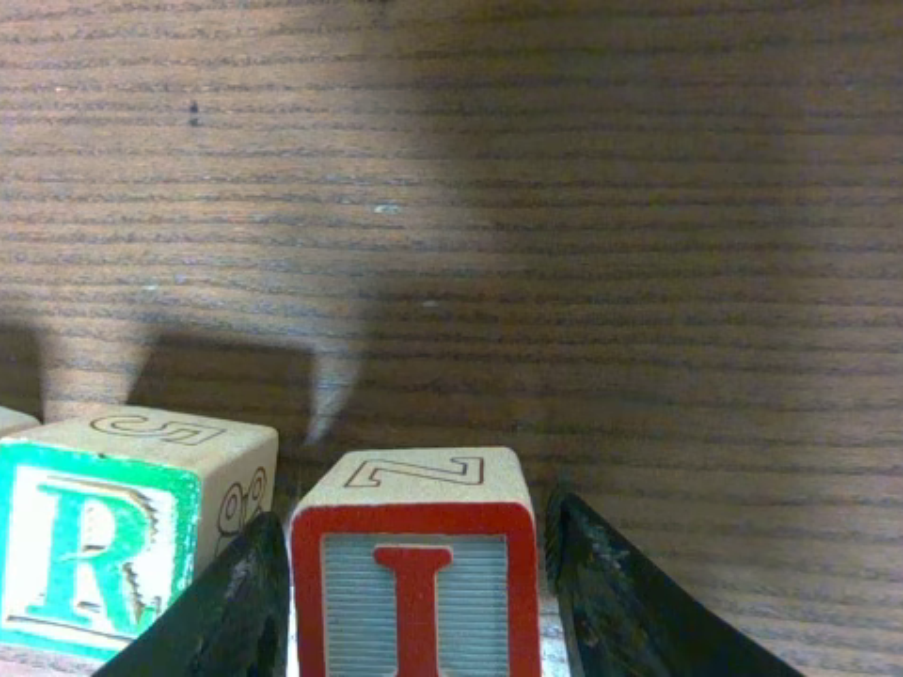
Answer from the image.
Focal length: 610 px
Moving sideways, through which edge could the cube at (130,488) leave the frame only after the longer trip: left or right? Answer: Right.
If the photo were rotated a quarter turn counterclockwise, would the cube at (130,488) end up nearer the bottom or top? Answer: Bottom.
